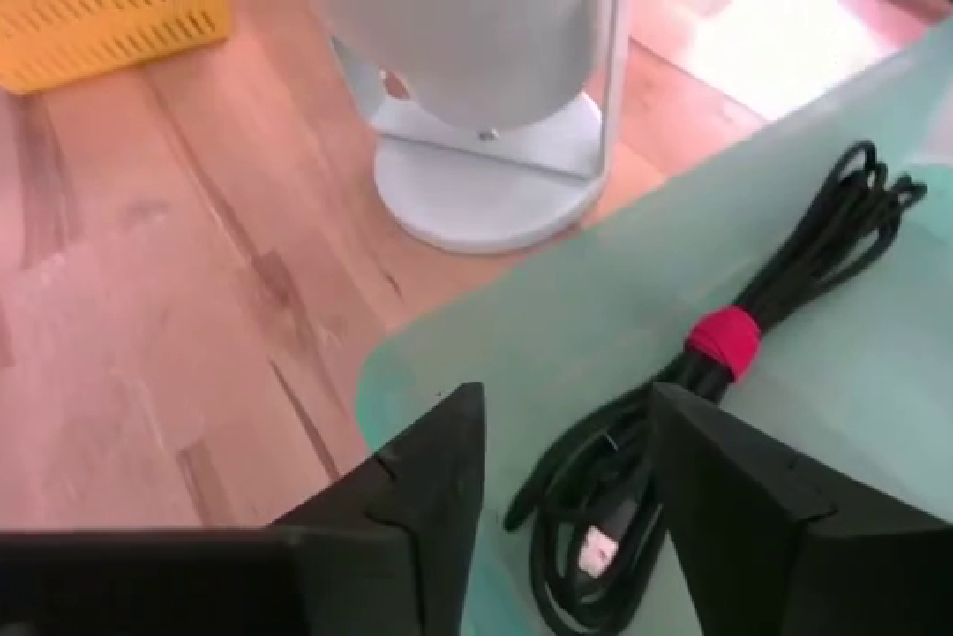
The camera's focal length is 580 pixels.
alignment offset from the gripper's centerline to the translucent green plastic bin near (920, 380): Right by 12 cm / down by 3 cm.
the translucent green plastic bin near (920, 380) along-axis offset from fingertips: 7 cm.
